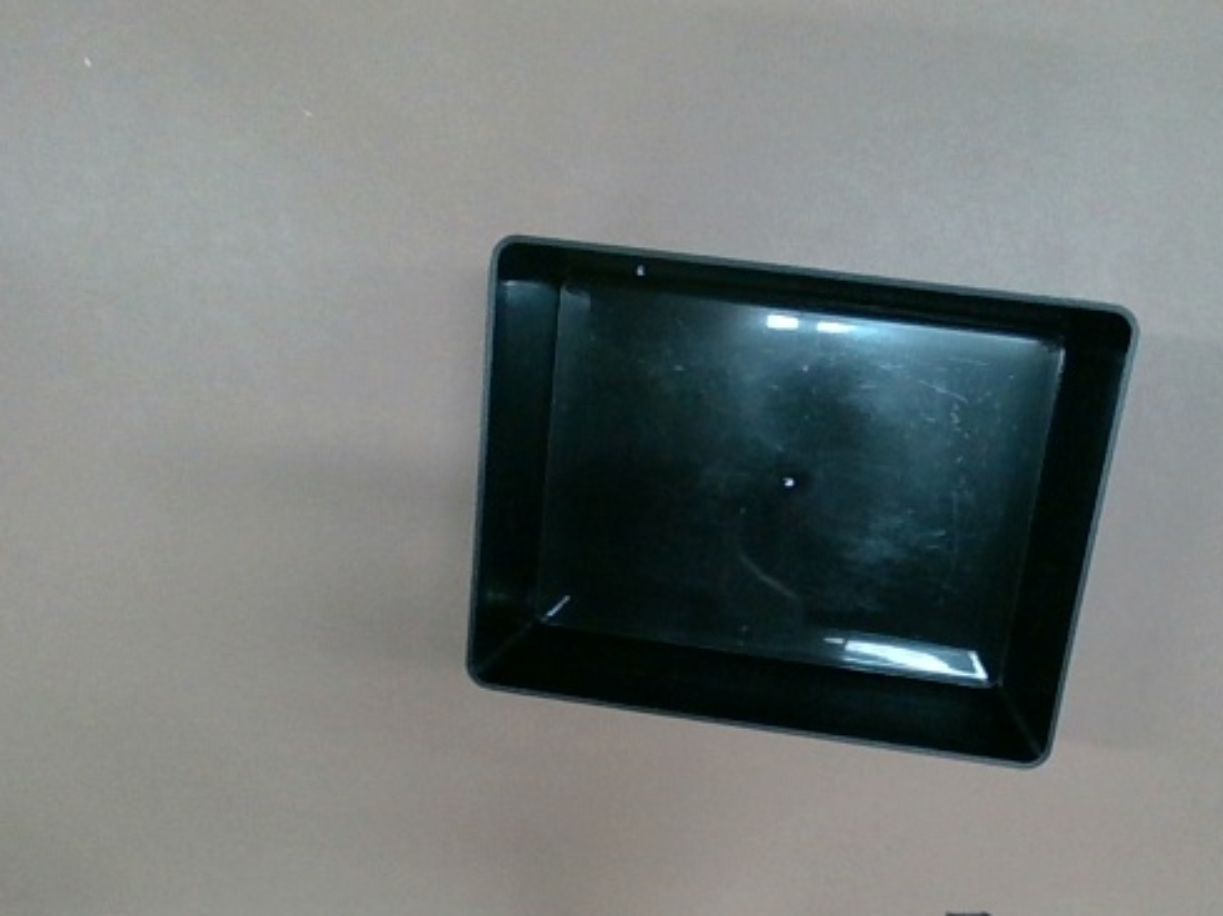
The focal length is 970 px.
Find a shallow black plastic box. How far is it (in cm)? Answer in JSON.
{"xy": [786, 499], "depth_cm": 60.3}
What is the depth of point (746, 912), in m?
0.667
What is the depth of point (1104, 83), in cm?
53.2
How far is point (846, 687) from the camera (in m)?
0.593
